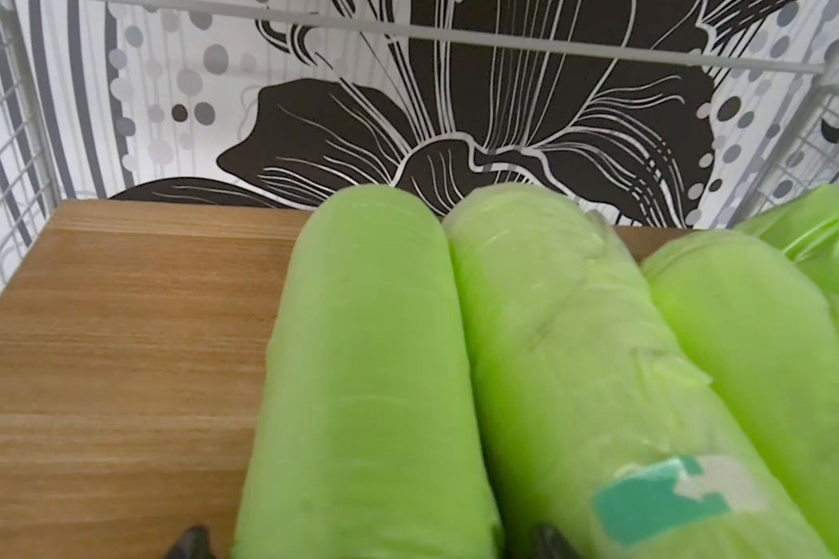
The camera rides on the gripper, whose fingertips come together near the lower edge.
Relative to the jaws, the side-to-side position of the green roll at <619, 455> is 4.4 cm to the right.
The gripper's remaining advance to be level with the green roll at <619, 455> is 0.9 cm.
